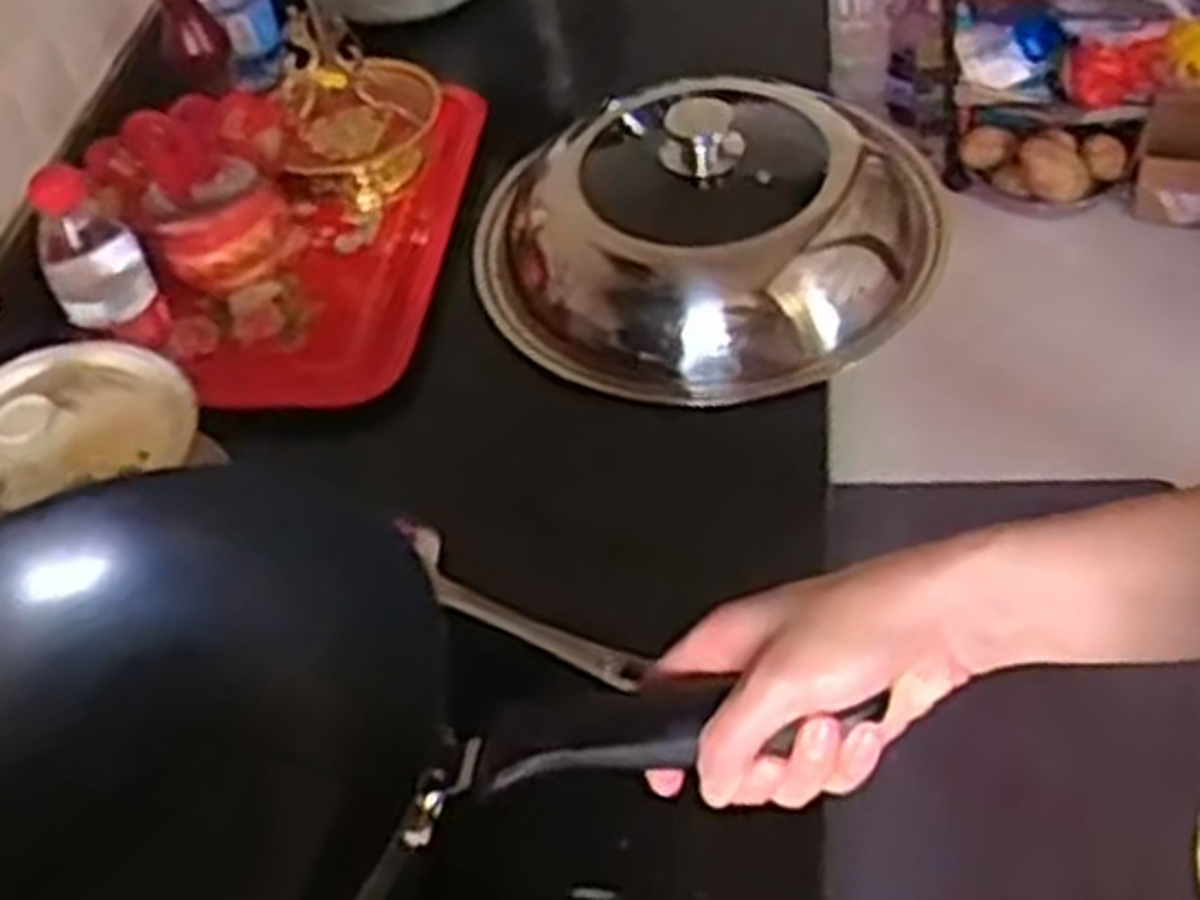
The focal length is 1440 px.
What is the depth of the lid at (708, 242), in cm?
109.6
